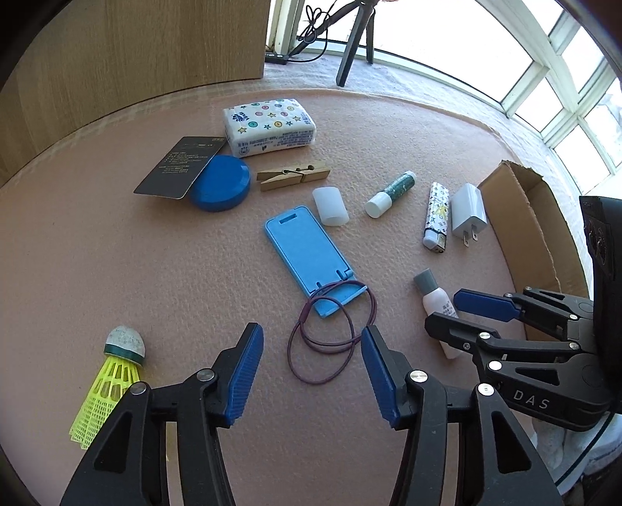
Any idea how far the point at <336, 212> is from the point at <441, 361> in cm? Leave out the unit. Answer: 14.2
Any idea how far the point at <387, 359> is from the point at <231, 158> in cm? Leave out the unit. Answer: 17.5
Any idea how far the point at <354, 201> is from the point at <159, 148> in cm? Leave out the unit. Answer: 19.3
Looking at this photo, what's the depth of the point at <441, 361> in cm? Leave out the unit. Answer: 15.8
